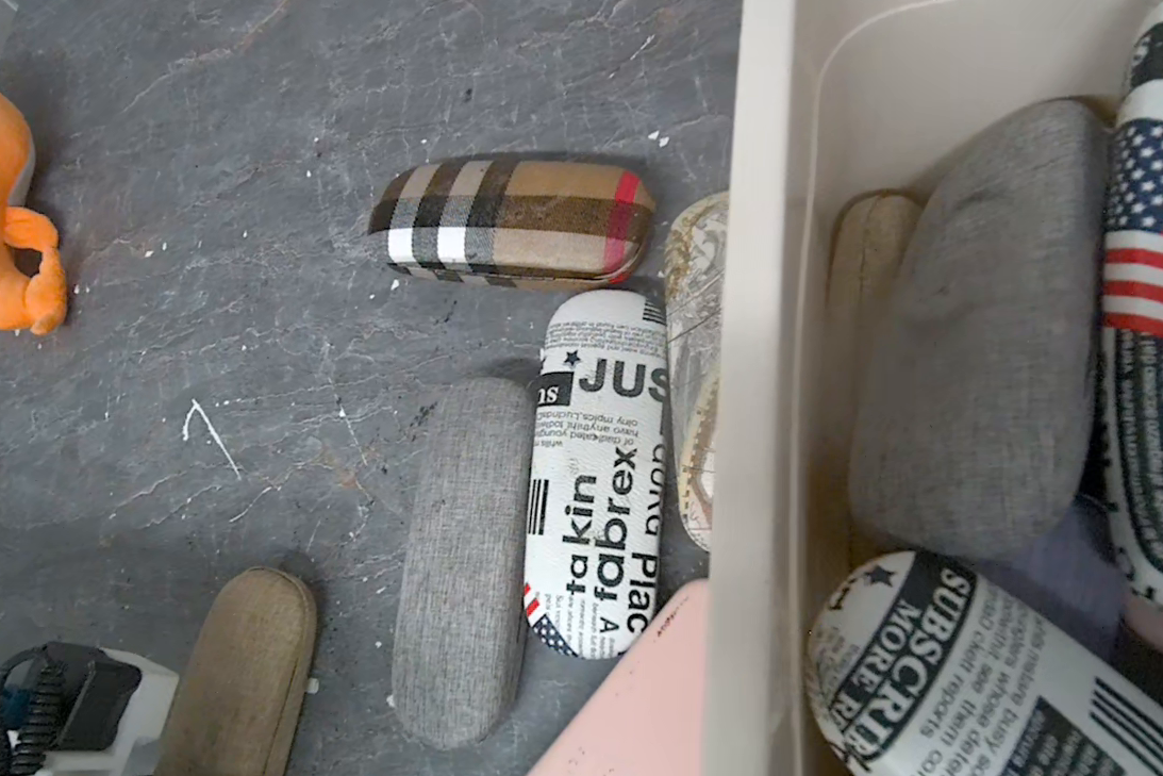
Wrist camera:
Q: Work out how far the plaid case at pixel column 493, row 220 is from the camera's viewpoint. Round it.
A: 14 inches
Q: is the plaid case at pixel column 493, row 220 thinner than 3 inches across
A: Yes
